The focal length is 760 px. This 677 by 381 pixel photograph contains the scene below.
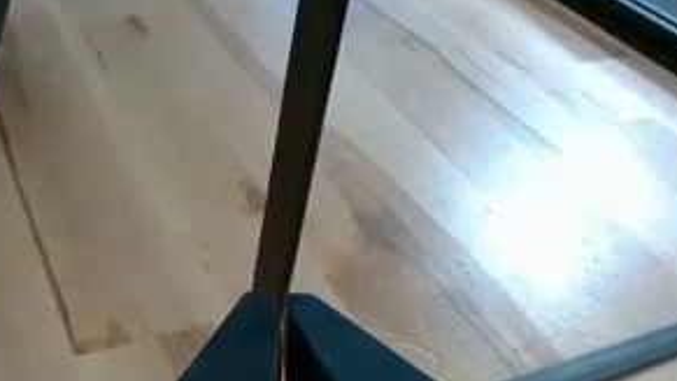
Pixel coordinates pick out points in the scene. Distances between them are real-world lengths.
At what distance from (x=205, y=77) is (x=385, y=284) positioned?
14.3cm

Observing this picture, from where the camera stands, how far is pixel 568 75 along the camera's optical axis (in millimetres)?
430

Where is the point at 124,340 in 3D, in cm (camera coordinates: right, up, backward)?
(-6.4, -4.5, -21.7)

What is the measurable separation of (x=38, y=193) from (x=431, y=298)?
0.470 ft

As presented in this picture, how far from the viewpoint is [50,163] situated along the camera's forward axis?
0.899ft

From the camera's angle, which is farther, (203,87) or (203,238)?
(203,87)

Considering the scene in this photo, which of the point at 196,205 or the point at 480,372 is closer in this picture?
the point at 480,372

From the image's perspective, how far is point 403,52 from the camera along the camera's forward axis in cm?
41.6

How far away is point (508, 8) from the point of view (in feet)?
1.627

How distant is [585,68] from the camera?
0.442m

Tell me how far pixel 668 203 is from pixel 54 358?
0.865 feet

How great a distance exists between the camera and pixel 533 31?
0.473 meters

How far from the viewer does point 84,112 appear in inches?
12.03

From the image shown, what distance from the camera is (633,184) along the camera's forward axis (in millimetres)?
351

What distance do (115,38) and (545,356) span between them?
0.799 ft

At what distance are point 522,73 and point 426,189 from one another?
13.8cm

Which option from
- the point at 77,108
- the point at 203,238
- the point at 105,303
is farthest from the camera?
the point at 77,108

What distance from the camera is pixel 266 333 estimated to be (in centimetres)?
8.9

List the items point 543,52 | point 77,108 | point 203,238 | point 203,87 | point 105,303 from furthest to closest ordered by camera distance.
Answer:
point 543,52, point 203,87, point 77,108, point 203,238, point 105,303

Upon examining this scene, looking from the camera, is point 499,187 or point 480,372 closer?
point 480,372

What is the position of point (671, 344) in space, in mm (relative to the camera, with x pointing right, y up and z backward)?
(110, -52, -269)

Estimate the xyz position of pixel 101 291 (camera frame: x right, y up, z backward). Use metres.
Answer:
(-0.075, -0.032, -0.230)

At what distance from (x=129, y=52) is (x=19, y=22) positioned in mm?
59
